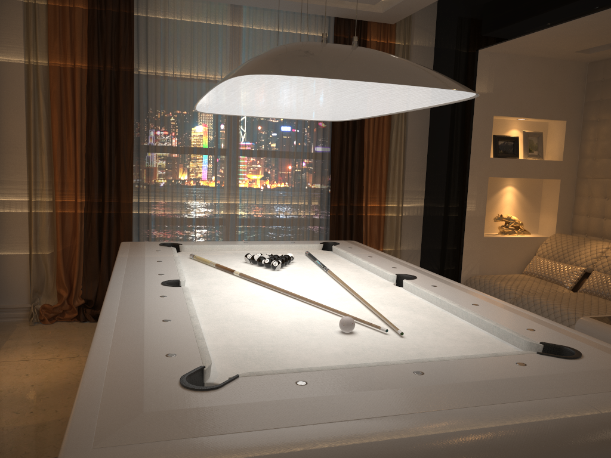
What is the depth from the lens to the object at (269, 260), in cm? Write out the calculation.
Opposite edges: (244, 259), (293, 259)
Physical size across the view ~ 28.0 cm
Apparent size = 293 - 244 = 49 px
Focal length ~ 530 px
Distance from the camera = focal length * physical size / apparent size = 530 * 28.0 / 49 = 302.9 cm
